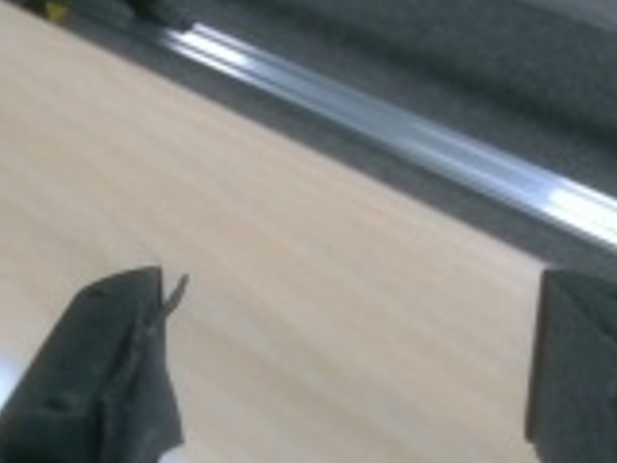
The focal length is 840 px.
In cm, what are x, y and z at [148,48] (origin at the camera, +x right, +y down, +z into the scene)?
(-28.0, -31.8, 146.8)

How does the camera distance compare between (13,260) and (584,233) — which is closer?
(13,260)

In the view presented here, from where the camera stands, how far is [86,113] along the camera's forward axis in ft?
1.589

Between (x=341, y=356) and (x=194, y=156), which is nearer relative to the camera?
(x=341, y=356)

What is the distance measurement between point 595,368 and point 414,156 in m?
1.246

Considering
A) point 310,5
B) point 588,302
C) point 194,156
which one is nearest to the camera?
point 588,302

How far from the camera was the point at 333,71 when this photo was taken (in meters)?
1.459

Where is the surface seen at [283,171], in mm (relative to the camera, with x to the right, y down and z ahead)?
(-14, -32, 454)

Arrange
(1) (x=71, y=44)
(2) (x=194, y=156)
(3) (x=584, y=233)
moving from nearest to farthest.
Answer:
(2) (x=194, y=156)
(1) (x=71, y=44)
(3) (x=584, y=233)

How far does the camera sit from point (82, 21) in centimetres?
152.5

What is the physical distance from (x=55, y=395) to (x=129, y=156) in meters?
0.399

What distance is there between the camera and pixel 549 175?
1.279 m

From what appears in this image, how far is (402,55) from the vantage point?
4.844ft

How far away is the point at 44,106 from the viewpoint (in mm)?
489

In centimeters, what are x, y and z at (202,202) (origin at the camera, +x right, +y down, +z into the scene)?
(-5.6, -1.5, 44.1)

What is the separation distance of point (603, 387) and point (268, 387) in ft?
0.963

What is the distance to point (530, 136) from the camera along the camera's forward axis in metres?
1.352

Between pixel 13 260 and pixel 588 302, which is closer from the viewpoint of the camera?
pixel 588 302

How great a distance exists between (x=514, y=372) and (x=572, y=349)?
0.293 meters

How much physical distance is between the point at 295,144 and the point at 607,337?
0.386 m

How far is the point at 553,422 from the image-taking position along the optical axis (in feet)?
0.327

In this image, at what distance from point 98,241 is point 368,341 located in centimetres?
14.7

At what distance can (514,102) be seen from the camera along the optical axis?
140.0cm
